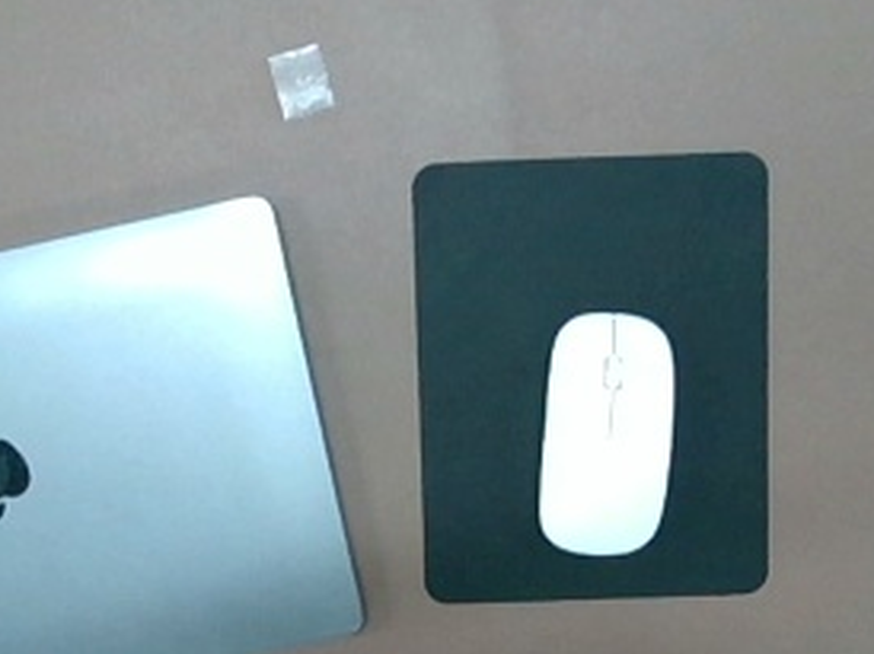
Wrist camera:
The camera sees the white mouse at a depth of 57.7 cm.
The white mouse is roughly 5.9 cm across.
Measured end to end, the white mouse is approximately 11.4 cm.
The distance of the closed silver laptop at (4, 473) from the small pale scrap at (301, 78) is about 22.9 cm.
